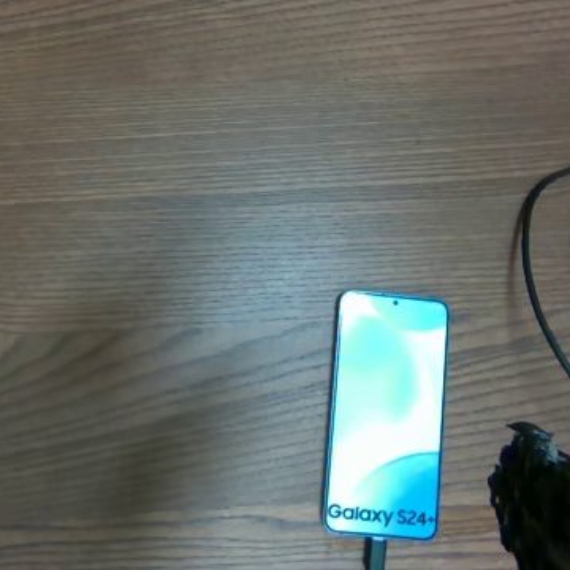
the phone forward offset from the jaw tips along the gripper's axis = 0.20 m
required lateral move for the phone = right
